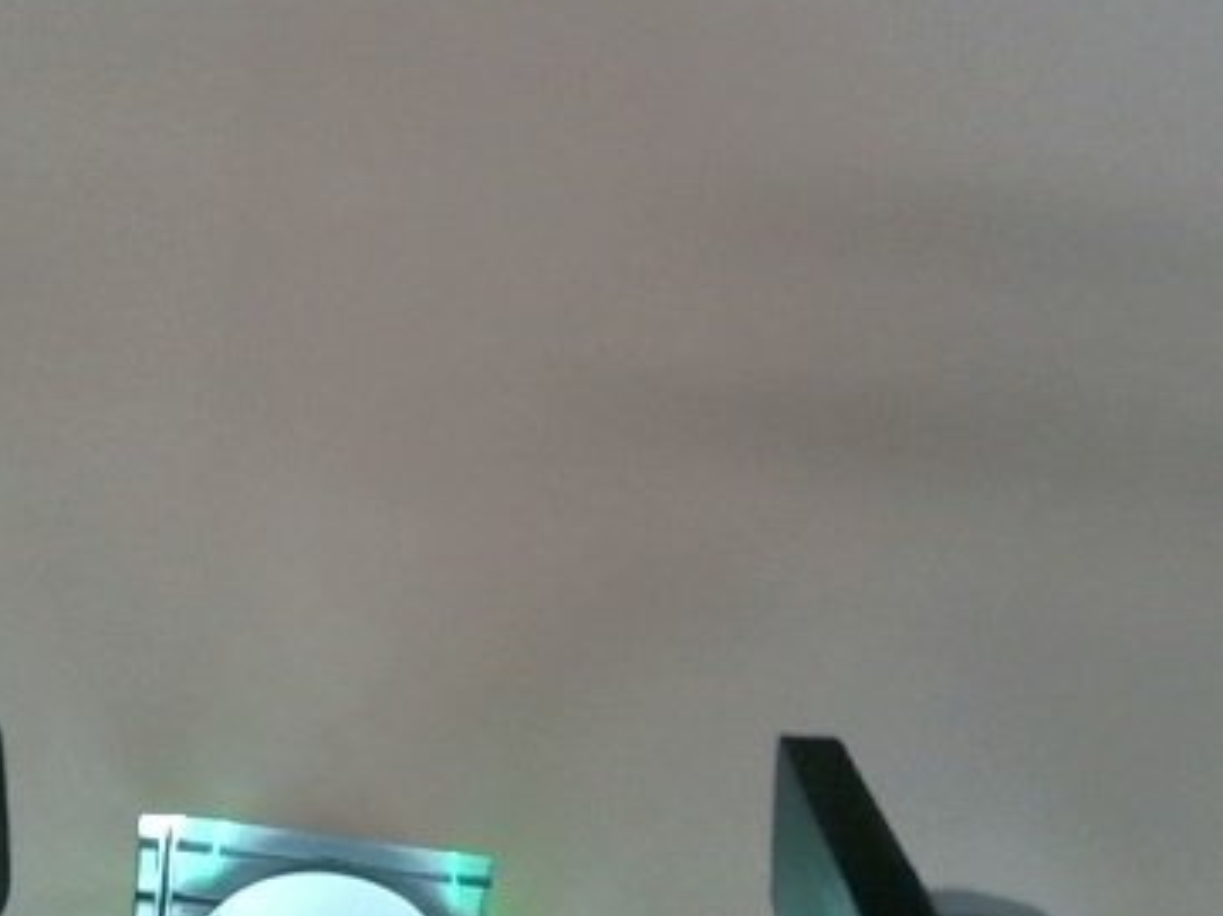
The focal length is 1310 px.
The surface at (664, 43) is zero centimetres above the tabletop.
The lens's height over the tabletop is fifty-seven centimetres.
